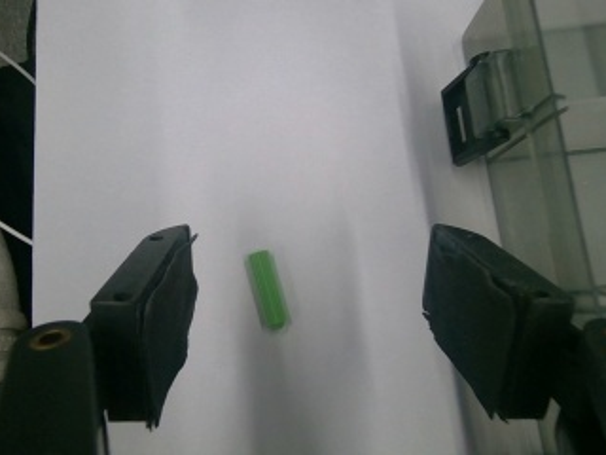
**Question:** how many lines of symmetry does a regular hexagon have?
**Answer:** a regular hexagon has six lines of symmetry.

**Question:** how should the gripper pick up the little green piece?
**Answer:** line the fingers up on either side of its long sides and close gently so it doesn't roll or slip away.

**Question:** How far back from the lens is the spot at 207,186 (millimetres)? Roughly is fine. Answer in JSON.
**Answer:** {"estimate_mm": 143}

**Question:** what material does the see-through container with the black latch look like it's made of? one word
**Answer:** plastic

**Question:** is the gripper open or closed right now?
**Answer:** it's open, with a wide gap between its two fingers.

